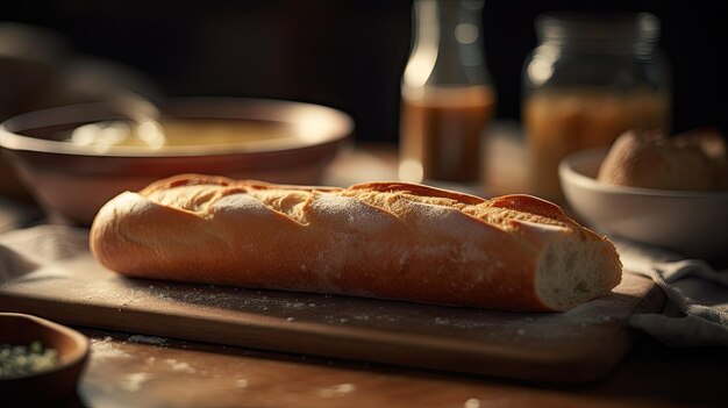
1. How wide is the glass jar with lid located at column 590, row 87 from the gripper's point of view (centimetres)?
Maybe 12.7 cm.
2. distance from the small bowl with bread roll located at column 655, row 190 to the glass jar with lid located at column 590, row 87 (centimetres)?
They're about 24.6 cm apart.
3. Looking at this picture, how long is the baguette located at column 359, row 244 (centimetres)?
31.7 cm, roughly.
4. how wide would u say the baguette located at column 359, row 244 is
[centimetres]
Roughly 6.5 cm.
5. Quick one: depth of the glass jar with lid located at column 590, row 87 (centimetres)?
Looks like 123.1 cm.
